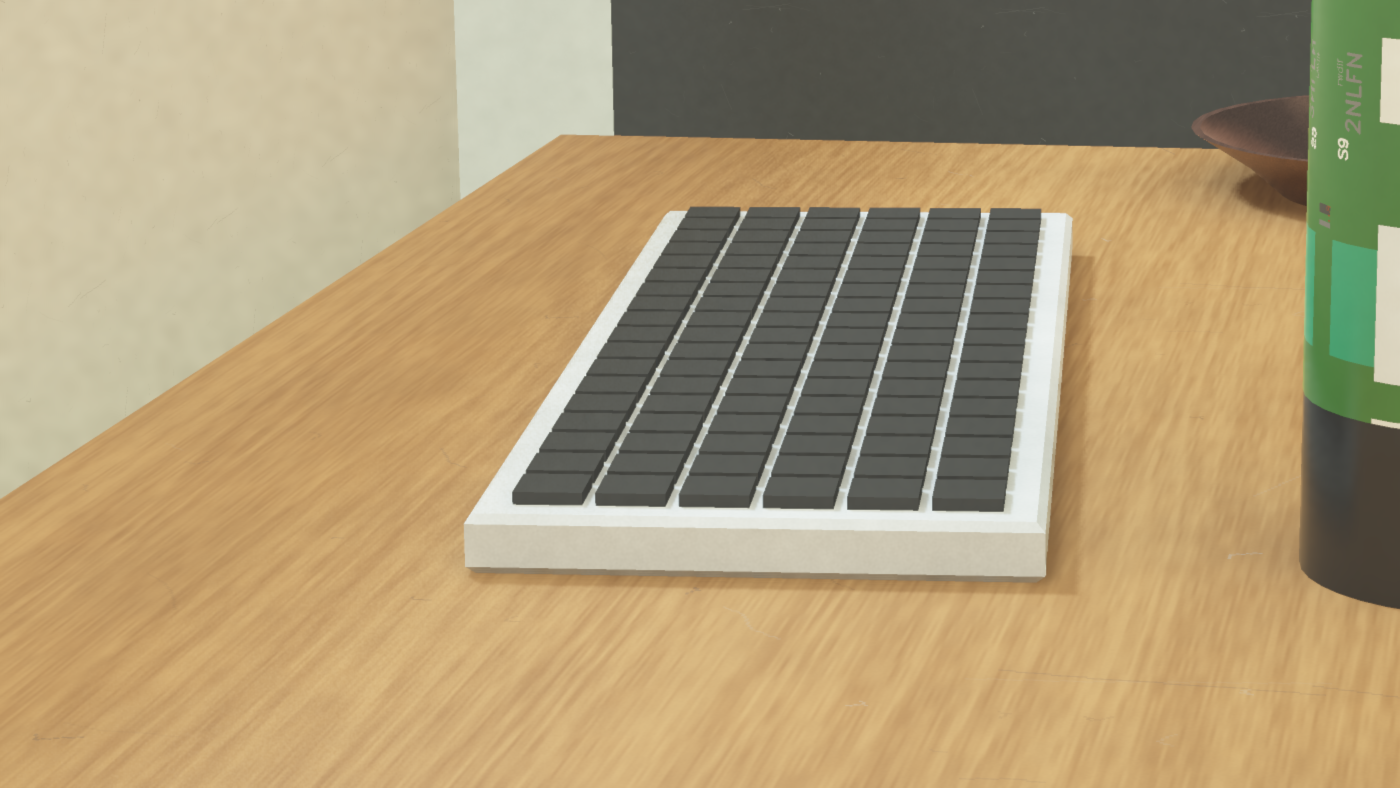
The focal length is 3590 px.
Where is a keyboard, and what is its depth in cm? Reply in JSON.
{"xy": [803, 405], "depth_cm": 88.6}
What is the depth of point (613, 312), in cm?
100.6
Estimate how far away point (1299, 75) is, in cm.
143.3
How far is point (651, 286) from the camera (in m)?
1.024
